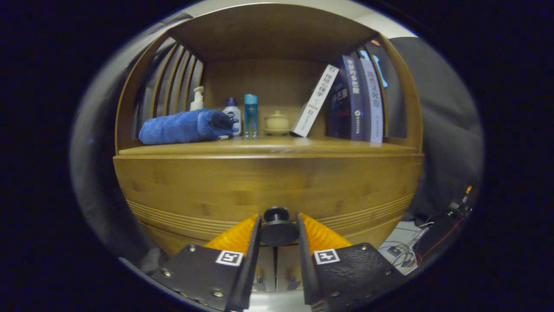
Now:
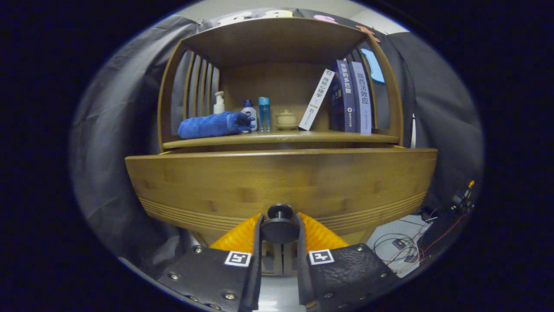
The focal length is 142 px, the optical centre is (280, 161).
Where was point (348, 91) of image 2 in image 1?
[355, 91]
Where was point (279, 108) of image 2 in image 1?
[269, 109]
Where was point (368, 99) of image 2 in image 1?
[379, 101]
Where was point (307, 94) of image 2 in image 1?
[302, 94]
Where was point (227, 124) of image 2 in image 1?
[198, 125]
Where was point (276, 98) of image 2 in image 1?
[265, 97]
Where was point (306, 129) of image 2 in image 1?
[302, 135]
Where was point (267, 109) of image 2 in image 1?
[254, 109]
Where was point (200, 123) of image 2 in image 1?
[163, 124]
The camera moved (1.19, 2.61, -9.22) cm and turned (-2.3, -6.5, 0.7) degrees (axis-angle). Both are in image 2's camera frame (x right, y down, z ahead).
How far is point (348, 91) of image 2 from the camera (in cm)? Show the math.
Same point in image 1: (355, 91)
Lens distortion: too large to triangulate
Depth by eye ~ 32.3 cm
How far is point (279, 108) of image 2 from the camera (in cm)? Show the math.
Same point in image 1: (269, 109)
Lens distortion: too large to triangulate
Depth by eye ~ 57.0 cm
